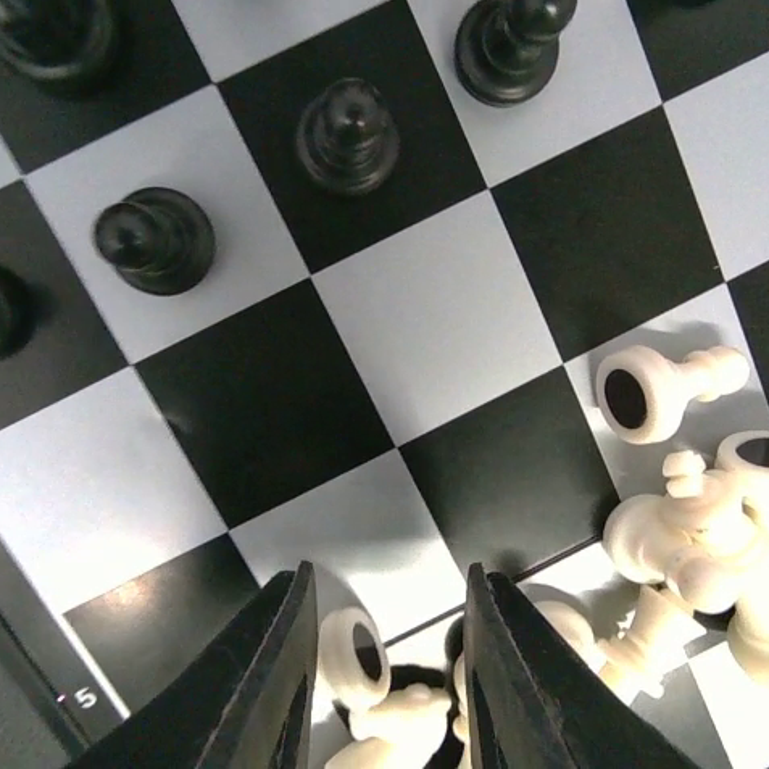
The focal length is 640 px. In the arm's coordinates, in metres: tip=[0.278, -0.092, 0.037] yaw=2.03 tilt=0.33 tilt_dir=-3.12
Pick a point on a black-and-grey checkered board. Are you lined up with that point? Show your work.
Black-and-grey checkered board: at (363, 402)
Going straight down, the gripper lands at: (382, 565)
Gap right in the picture ~ -0.004 m
Gap up in the picture ~ 0.029 m
Picture right, in the arm's axes = (cos(yaw), sin(yaw)) = (cos(2.03), sin(2.03)) = (-0.443, 0.896)
Picture up, in the arm's axes = (-sin(yaw), cos(yaw)) = (-0.896, -0.443)
Move = gap right * picture right + gap up * picture up = -0.004 * (-0.443, 0.896) + 0.029 * (-0.896, -0.443) = (-0.024, -0.016) m
Target = tip + move = (0.278, -0.092) + (-0.024, -0.016) = (0.254, -0.108) m
Length of the move = sqrt((-0.024)**2 + (-0.016)**2) = 0.029 m
Lined up (within 0.02 m)? 0.029 >= 0.02, so no
